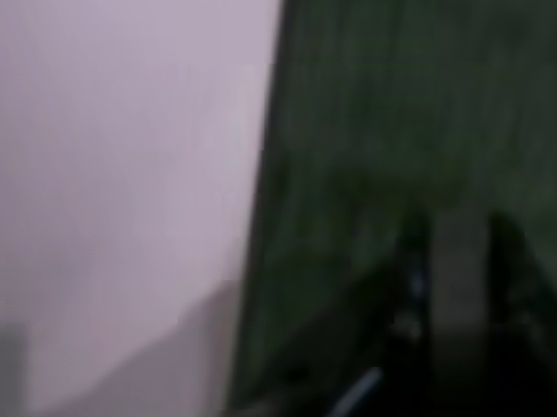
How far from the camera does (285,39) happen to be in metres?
0.15

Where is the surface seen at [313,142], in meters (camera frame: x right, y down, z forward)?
(0.008, -0.013, 0.150)

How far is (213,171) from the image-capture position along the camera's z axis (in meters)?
0.15

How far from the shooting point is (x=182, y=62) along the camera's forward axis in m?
0.15

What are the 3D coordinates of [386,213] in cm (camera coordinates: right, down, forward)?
(2.2, 0.1, 15.0)

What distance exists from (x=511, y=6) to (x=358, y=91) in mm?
37

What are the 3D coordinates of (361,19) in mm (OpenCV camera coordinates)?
(17, -37, 151)

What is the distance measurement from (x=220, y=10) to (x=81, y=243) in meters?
0.05

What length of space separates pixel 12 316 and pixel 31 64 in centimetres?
4.7

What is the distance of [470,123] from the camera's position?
5.99 inches

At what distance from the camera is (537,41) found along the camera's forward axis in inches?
5.97

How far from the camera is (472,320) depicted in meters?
0.10

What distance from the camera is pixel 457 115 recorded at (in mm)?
152

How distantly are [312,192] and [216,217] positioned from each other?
2.0 centimetres

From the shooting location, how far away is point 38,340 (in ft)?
0.51

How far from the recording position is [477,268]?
0.344ft
